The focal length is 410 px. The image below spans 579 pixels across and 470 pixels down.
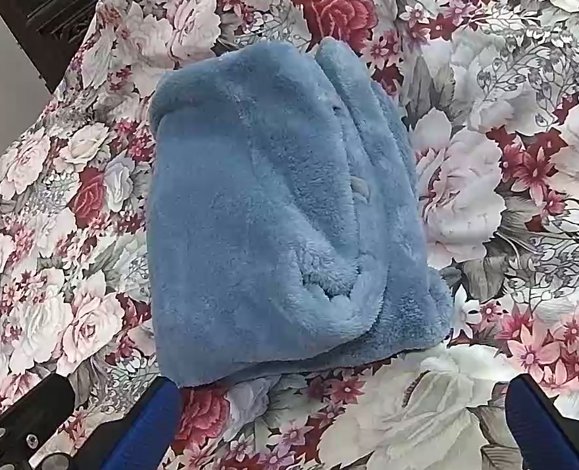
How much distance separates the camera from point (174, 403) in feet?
0.363

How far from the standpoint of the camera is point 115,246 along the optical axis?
1.215 feet

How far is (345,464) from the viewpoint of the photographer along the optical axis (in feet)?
0.511

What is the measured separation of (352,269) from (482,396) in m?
0.084

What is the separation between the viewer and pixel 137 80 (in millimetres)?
433

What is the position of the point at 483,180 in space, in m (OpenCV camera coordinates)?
(0.106, -0.032, 0.204)

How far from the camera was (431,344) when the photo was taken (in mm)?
191

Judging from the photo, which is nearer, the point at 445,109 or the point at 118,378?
the point at 445,109

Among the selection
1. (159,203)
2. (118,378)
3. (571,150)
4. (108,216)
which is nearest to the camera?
(571,150)

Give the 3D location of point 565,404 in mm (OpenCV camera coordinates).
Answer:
(122, 75, 138)

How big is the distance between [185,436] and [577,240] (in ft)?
0.847

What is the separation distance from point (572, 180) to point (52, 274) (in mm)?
461

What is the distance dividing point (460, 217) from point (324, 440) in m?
0.140

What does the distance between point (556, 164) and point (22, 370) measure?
48.1 centimetres

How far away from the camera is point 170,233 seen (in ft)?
0.788

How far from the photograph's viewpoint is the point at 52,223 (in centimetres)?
41.1

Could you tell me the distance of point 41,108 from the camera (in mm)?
859

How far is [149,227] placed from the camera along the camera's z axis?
266mm

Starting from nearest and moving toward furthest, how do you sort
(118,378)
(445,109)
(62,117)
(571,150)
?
(571,150), (445,109), (118,378), (62,117)

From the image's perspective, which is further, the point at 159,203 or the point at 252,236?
the point at 159,203

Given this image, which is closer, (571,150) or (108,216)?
(571,150)

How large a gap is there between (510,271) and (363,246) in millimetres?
80

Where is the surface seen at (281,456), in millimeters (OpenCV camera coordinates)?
(-6, 107, 175)
